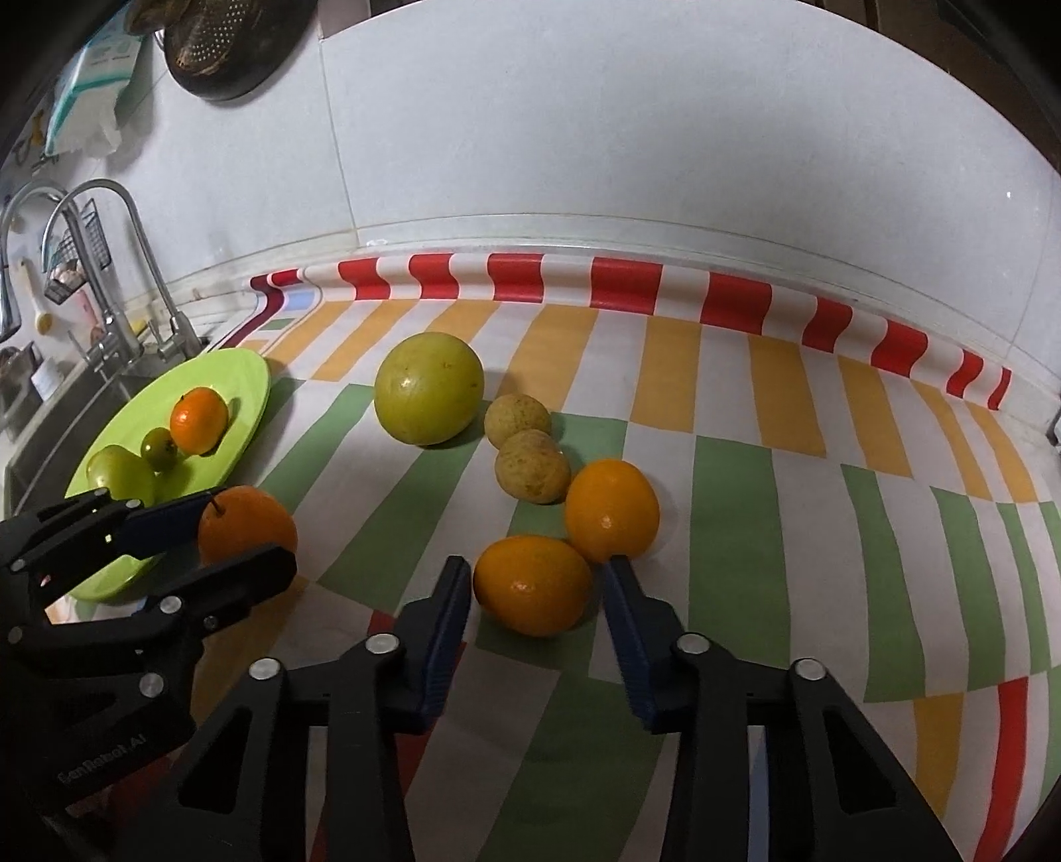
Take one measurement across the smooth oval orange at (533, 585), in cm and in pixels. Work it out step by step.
Real size ≈ 3.0 cm
Edges: (529, 636), (537, 535)
Size in pixels = √((537 − 529)² + (636 − 535)²) = 101 px
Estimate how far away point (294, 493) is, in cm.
17.0
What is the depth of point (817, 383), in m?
0.202
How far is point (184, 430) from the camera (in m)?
0.169
